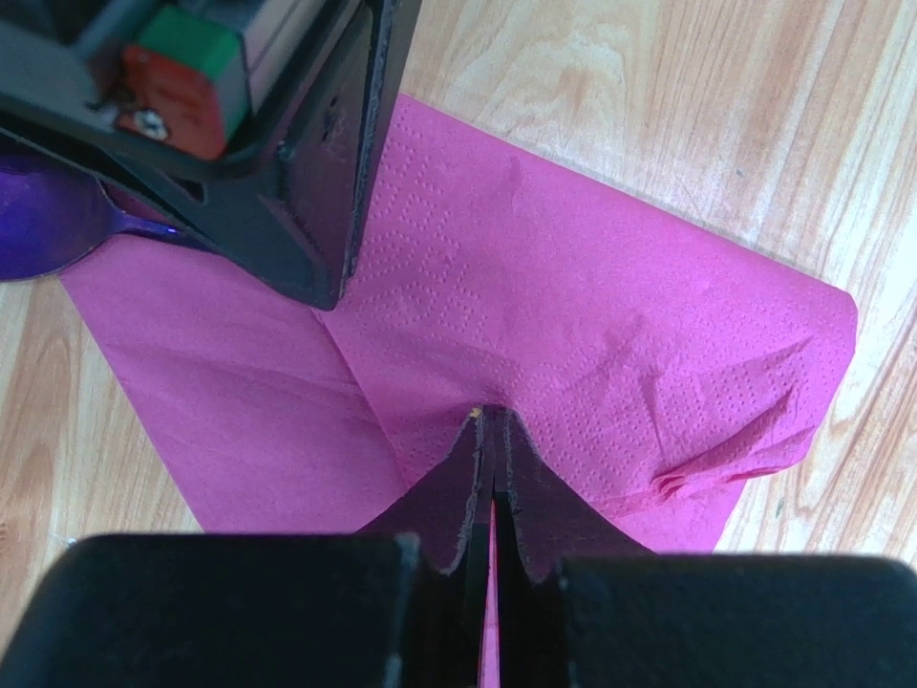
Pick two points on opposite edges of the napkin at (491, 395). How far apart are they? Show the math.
Actual size ≈ 16.0 cm
Endpoints: (138, 237), (734, 504)
Size in pixels = √((734 - 138)² + (504 - 237)²) = 653 px
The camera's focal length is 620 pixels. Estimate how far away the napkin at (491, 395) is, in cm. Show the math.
Distance = focal length × actual size / size in pixels = 620 × 16.0 / 653 = 15.2 cm
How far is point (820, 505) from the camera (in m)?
0.166
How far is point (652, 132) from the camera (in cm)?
14.6
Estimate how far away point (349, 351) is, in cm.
14.8
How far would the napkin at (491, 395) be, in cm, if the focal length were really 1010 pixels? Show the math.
Distance = focal length × actual size / size in pixels = 1010 × 16.0 / 653 = 24.7 cm
